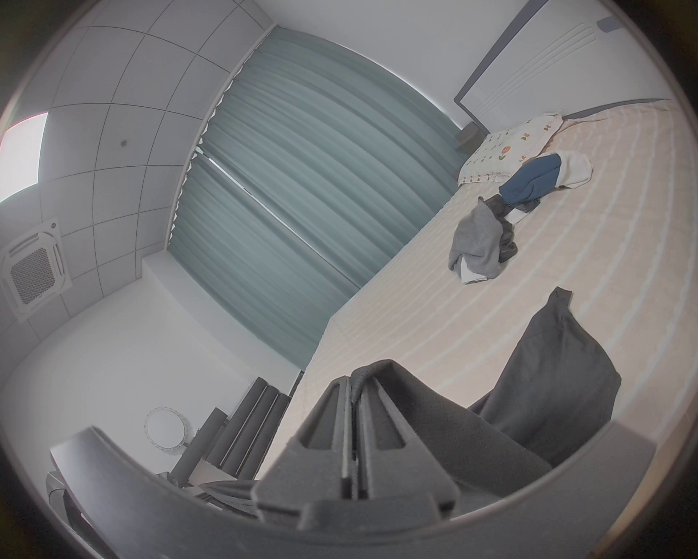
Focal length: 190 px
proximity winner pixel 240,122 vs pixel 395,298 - Pixel 395,298.
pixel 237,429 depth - 1.514 meters.
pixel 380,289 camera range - 1.128 meters.
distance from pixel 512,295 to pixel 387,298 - 0.619 meters.
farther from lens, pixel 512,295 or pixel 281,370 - Pixel 281,370.
